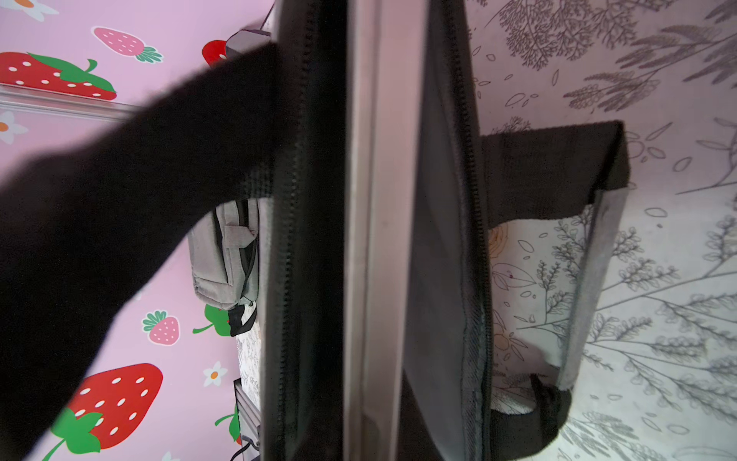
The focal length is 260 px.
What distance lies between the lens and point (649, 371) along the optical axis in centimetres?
12.6

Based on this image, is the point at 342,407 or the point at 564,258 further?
the point at 564,258

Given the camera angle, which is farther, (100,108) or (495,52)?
(100,108)

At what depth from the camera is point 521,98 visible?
0.513ft

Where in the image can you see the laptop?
[374, 240]

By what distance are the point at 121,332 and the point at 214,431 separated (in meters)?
0.364

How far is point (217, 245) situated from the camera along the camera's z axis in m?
0.511

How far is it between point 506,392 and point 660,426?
0.072 m

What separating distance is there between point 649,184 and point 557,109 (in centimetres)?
5.5

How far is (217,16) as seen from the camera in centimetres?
43.9

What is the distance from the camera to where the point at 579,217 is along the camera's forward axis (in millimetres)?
140

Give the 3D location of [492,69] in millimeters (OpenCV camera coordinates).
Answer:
(83, -95, 167)

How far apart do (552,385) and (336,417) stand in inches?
6.27

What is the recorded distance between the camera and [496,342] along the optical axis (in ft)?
0.588

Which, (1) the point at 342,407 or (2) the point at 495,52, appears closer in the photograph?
(1) the point at 342,407

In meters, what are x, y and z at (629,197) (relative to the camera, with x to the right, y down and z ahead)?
(0.130, -0.013, 0.126)

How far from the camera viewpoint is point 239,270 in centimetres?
47.4

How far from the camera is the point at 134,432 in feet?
2.079
